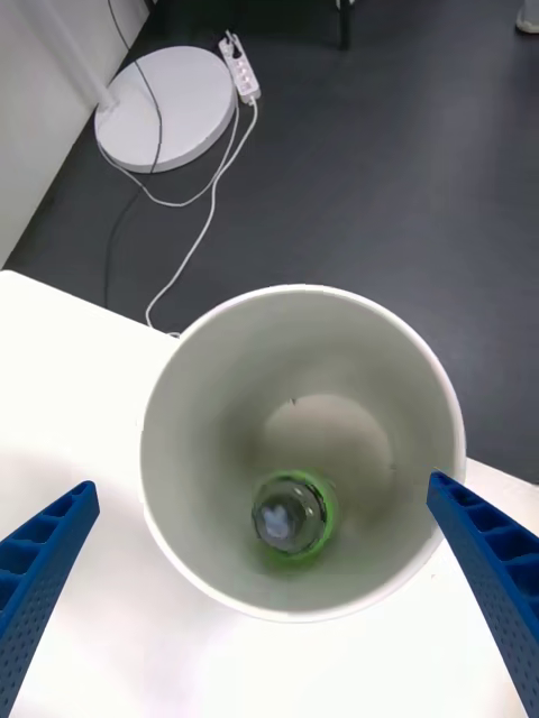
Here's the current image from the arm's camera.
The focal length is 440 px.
Next: the plastic bottle seen at (293, 518) or the gray bin seen at (213, 449), which is closer to the camera?
Answer:
The plastic bottle
Find the distance between the power strip seen at (243, 75) and the camera.
Answer:
~1.62 metres
From this vantage point, how far off is the spot at (221, 132)?
Answer:
~1.60 metres
Which is nearer to us in this shot, the spot at (493, 371) or the spot at (284, 103)?
Answer:
The spot at (493, 371)
How far back from the lens is the spot at (88, 139)?
Answer:
~1.75 metres
